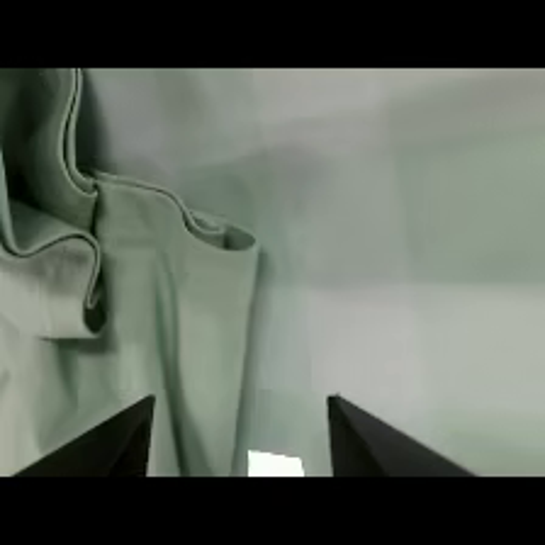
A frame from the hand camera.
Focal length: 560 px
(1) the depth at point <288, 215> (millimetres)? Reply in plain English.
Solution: It's 194 millimeters away.
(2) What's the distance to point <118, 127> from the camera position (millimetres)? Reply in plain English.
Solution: It's 224 millimeters away.
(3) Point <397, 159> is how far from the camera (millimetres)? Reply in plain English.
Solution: Roughly 170 millimeters from the viewpoint.
